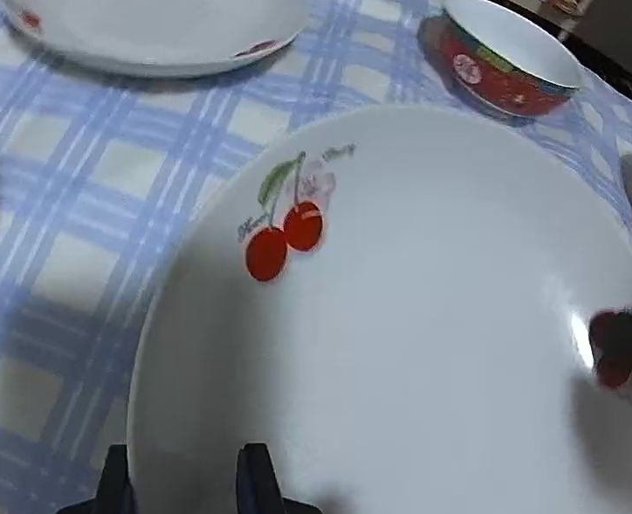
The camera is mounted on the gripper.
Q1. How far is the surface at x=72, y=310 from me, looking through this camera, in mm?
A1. 201

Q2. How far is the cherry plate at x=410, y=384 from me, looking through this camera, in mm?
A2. 156

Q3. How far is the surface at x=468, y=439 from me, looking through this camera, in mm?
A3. 157

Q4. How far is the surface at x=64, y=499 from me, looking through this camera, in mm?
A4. 168

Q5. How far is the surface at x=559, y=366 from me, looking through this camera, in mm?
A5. 173

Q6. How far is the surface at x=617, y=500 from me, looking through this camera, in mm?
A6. 155

